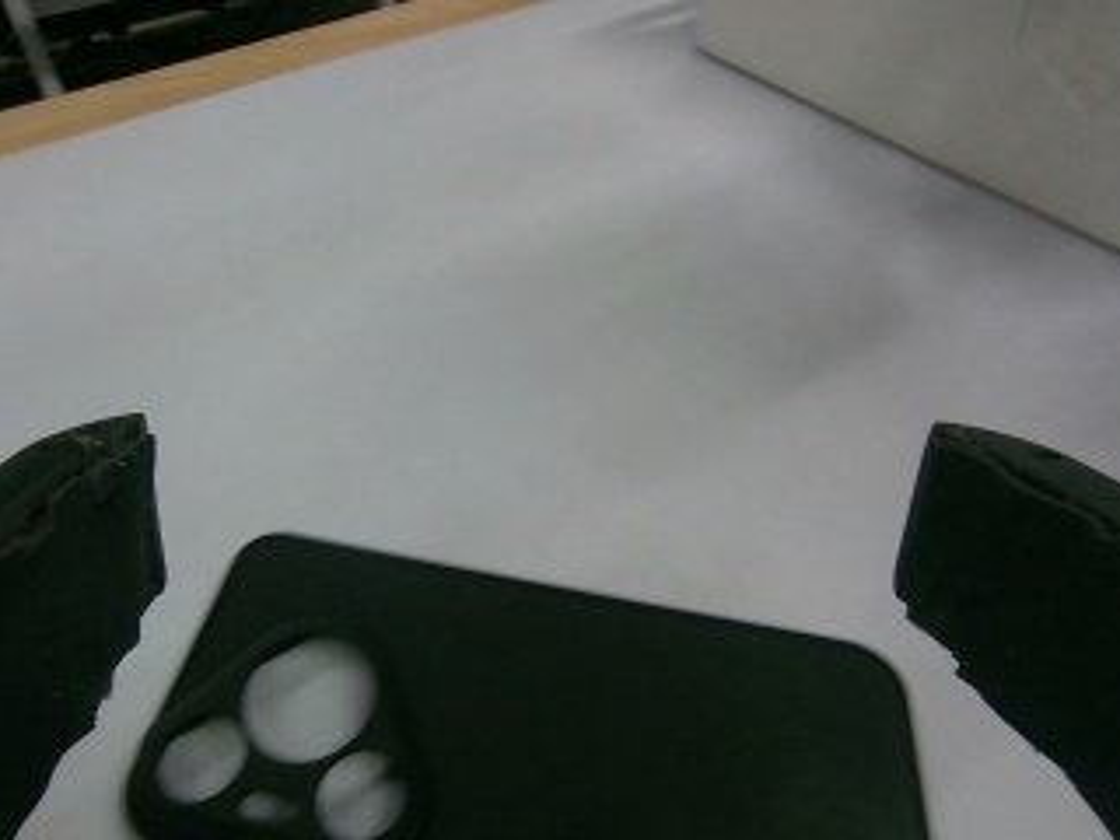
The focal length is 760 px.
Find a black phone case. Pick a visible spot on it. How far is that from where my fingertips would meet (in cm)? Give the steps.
Where the fingertips would meet: at (527, 463), depth: about 11.2 cm
Black phone case: at (589, 715), depth: about 16.3 cm
Forward = object depth - fingertip depth = 16.3 - 11.2 = 5.1 cm
Right of the fingertips: about 1.8 cm
Down from the fingertips: about 5.8 cm
Distance = sqrt(forward^2 + right^2 + down^2) = sqrt(5.1^2 + 1.8^2 + 5.8^2) = 7.9 cm
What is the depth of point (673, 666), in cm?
17.0
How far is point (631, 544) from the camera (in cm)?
20.5
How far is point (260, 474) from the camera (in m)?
0.22
